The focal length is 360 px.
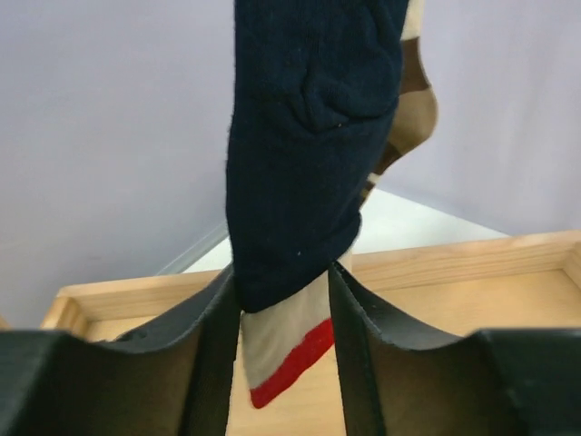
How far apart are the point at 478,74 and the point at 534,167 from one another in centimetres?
12.9

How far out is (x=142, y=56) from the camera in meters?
0.38

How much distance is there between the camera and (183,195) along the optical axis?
50.2 cm

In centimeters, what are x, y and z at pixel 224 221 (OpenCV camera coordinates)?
(-10.6, 0.4, 58.9)

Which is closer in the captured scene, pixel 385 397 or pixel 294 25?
pixel 385 397

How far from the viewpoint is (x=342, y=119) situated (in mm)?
102

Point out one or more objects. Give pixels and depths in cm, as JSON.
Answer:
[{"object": "navy sock", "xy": [300, 145], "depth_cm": 10.0}, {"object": "striped sock", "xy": [414, 109], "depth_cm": 21.6}]

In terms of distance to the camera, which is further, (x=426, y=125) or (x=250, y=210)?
(x=426, y=125)

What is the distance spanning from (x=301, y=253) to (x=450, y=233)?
40.4 cm

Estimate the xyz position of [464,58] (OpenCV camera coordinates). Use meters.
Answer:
(0.202, -0.184, 0.404)

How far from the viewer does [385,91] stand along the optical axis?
106 mm

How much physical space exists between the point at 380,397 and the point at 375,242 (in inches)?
16.29

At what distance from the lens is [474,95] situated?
0.42 meters

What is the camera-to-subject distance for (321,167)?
0.350 feet

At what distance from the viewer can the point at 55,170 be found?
0.35 meters

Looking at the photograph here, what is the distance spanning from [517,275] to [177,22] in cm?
48.3

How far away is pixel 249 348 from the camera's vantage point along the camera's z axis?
0.450ft

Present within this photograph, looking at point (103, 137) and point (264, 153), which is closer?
point (264, 153)
